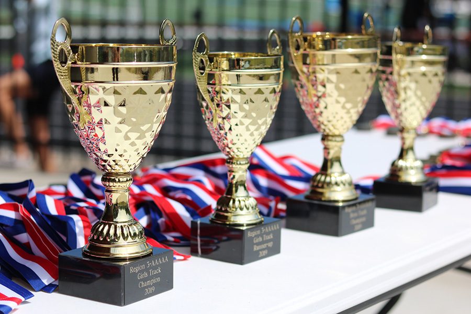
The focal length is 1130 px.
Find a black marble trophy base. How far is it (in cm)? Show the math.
Location: (115, 277)
Opposite edges: (58, 278), (172, 276)
Size in pixels = sqrt((172 - 58)**2 + (278 - 276)**2) = 114 px
Physical size ~ 14.0 cm
Distance = focal length * physical size / size in pixels = 1130 * 14.0 / 114 = 138.8 cm
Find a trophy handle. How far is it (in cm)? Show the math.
Location: (66, 69)
Opposite edges: (56, 21), (81, 127)
Size in pixels = sqrt((81 - 56)**2 + (127 - 21)**2) = 109 px
Physical size ~ 13.0 cm
Distance = focal length * physical size / size in pixels = 1130 * 13.0 / 109 = 134.8 cm
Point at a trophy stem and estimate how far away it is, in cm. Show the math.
Location: (116, 224)
Opposite edges: (116, 174), (118, 258)
Size in pixels = sqrt((118 - 116)**2 + (258 - 174)**2) = 84 px
Physical size ~ 10.6 cm
Distance = focal length * physical size / size in pixels = 1130 * 10.6 / 84 = 142.6 cm
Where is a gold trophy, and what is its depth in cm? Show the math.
Location: (115, 147)
Opposite edges: (115, 45), (120, 304)
Size in pixels = sqrt((120 - 115)**2 + (304 - 45)**2) = 259 px
Physical size ~ 31.8 cm
Distance = focal length * physical size / size in pixels = 1130 * 31.8 / 259 = 138.7 cm
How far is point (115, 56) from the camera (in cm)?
134.6
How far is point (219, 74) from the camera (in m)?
1.515
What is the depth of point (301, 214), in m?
1.749
